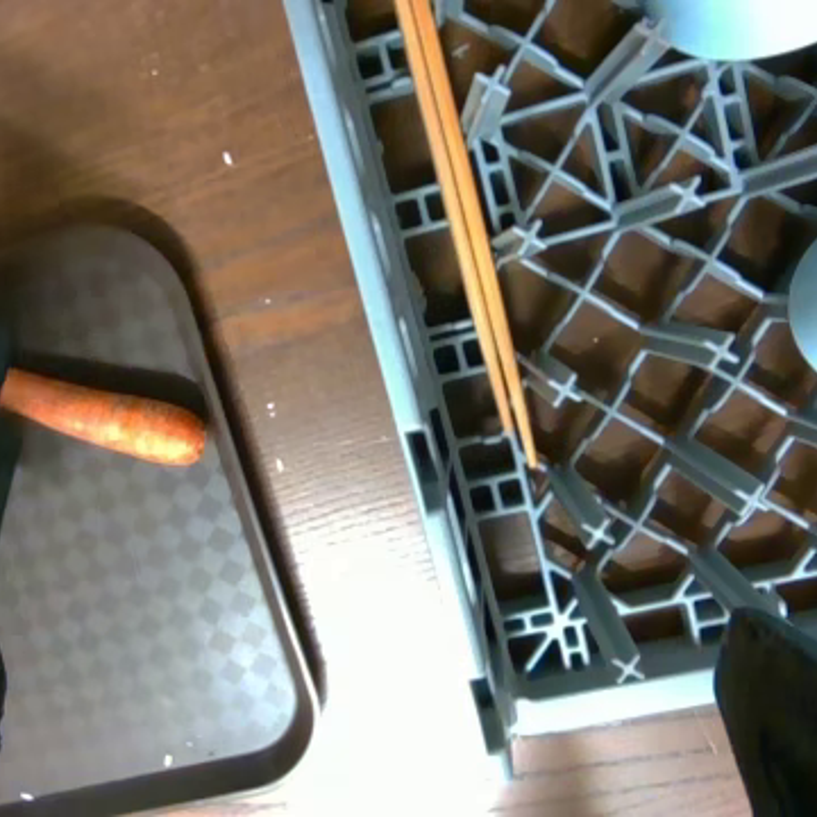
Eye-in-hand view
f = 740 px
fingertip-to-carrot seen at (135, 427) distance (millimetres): 273
